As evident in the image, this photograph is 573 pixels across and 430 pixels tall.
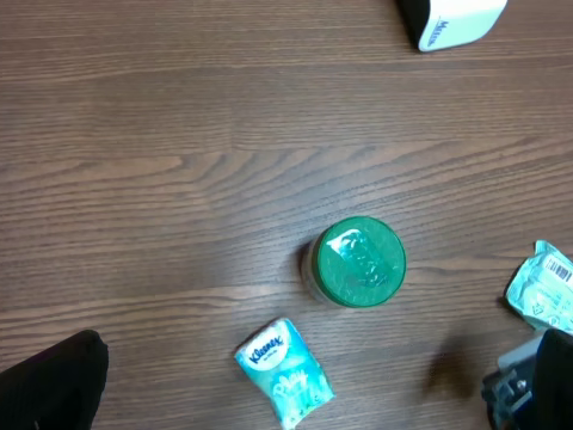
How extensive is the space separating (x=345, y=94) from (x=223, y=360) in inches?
10.85

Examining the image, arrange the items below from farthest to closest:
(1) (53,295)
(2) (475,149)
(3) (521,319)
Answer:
(2) (475,149) > (3) (521,319) > (1) (53,295)

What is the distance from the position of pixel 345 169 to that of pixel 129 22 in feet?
0.835

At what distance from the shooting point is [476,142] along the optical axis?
39.4 centimetres

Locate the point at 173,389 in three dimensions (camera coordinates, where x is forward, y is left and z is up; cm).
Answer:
(32.2, 9.2, -14.4)

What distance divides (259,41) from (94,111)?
0.563 feet

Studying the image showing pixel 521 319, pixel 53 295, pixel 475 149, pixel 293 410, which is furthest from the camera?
pixel 475 149

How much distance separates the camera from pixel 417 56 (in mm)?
408

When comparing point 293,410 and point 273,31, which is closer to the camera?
point 293,410

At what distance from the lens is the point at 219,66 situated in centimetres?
38.4

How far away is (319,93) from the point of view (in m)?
0.388

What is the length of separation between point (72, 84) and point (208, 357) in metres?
0.277

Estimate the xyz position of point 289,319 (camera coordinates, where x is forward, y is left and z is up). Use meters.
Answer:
(0.342, -0.003, -0.092)

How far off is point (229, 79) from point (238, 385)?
0.922ft

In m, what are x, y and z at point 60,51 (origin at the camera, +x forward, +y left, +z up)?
(0.373, 0.210, 0.152)

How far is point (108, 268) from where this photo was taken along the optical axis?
0.337 m

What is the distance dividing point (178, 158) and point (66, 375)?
301mm

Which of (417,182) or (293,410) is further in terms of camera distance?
(417,182)

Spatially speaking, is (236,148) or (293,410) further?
(236,148)

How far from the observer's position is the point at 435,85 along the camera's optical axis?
40.3 cm

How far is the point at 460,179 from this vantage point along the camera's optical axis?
383 millimetres

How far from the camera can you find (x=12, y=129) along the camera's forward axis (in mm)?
354

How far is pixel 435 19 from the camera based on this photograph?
14.31 inches
